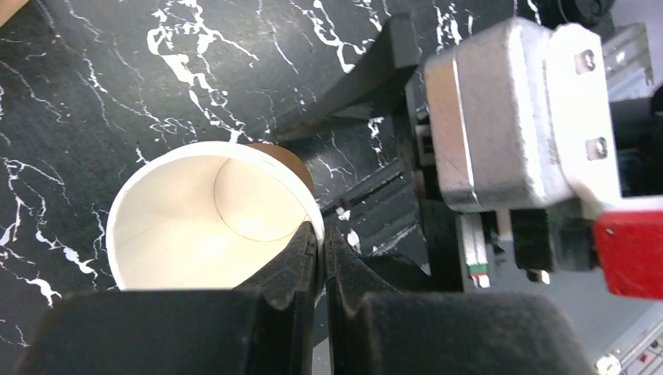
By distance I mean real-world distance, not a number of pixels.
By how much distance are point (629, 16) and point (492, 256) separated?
57.5 centimetres

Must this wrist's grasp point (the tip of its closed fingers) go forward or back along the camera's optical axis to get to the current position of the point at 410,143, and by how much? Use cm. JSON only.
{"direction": "forward", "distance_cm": 3.0}

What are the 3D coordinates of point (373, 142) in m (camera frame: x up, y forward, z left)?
(0.052, 0.366, -0.052)

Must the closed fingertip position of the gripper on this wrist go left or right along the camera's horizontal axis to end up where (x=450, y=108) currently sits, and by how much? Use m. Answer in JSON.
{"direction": "right", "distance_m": 0.034}

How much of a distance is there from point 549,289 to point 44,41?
0.668 m

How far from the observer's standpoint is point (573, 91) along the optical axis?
2.91 inches

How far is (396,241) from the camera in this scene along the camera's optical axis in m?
0.398

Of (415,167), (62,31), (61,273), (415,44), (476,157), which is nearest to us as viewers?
(476,157)

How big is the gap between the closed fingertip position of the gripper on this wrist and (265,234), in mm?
50

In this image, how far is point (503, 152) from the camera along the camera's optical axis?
77 mm

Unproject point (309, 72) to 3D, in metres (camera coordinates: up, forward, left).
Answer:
(0.115, 0.329, 0.016)

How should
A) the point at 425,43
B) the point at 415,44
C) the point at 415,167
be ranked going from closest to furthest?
the point at 415,44, the point at 415,167, the point at 425,43

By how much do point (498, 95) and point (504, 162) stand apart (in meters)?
0.015

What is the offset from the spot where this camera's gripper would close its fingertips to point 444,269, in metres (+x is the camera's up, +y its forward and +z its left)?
(-0.017, 0.001, -0.055)

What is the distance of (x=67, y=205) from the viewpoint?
0.910ft

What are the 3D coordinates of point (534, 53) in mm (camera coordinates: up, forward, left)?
(30, 72, -45)

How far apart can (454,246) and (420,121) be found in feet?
0.251

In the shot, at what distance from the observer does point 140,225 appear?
13.7 centimetres

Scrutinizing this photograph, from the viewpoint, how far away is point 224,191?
17.5cm

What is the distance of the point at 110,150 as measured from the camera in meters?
0.282

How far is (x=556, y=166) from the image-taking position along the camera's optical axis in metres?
0.075

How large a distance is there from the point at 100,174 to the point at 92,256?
7.3 cm

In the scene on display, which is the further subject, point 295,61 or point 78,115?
point 295,61

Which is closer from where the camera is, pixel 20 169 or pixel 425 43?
pixel 20 169

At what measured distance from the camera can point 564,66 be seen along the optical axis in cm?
7.3

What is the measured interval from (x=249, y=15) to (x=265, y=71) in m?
0.050
